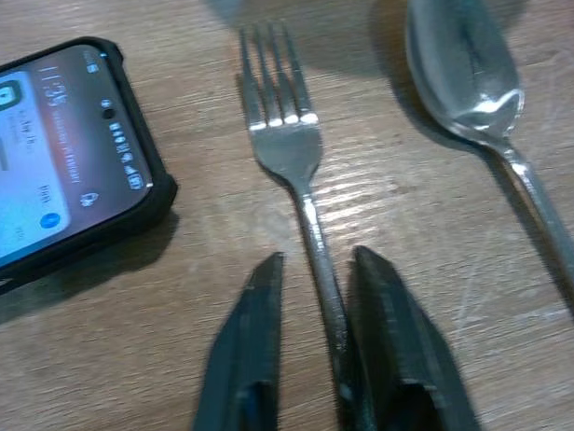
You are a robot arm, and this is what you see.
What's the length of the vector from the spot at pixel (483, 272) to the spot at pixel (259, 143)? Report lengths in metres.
0.075 m
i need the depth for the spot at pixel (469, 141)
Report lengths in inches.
4.7 in
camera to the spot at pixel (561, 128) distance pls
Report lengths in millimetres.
122 mm
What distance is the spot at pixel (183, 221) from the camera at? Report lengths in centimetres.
11.3 cm
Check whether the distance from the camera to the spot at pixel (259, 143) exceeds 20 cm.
No
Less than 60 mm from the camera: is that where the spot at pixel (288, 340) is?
No
